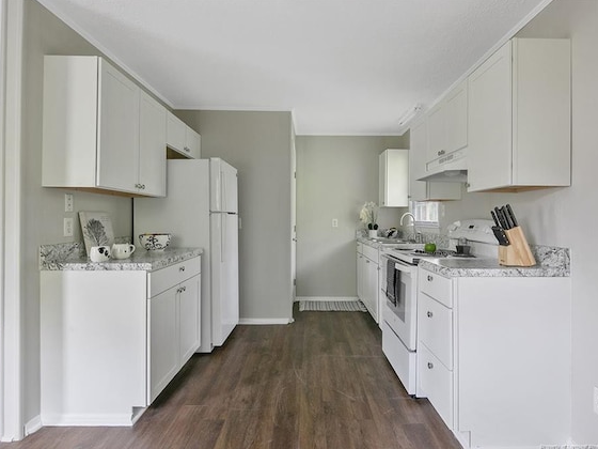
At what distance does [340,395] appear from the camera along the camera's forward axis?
7.22 feet

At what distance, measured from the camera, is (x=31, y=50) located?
1857 millimetres

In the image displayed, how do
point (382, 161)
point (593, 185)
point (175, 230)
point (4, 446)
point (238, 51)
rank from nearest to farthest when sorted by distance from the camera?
point (593, 185)
point (4, 446)
point (238, 51)
point (175, 230)
point (382, 161)

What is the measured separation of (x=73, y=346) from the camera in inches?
75.8

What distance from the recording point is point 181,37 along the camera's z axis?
7.54 ft

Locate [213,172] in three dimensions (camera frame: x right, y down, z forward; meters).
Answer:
(-0.75, -0.46, 2.91)

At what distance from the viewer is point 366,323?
377cm

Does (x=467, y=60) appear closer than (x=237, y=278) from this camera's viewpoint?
Yes

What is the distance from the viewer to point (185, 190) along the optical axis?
114 inches

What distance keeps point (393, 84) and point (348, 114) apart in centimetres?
94

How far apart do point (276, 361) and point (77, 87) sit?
237 cm

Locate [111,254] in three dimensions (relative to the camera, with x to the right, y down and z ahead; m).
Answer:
(-1.20, 0.20, 2.16)

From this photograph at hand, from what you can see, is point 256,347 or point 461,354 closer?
point 461,354

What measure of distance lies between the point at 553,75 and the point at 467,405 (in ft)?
5.70

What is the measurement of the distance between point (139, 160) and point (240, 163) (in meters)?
1.46

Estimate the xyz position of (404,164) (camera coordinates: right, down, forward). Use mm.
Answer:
(1409, -806, 4287)

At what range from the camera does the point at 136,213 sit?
290cm

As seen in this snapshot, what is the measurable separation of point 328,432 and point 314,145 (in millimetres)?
3827

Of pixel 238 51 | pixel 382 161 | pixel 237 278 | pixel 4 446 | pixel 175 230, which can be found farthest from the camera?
pixel 382 161

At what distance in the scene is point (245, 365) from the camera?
8.84 ft

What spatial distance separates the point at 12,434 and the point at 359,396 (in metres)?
1.97

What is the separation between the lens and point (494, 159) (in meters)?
1.75
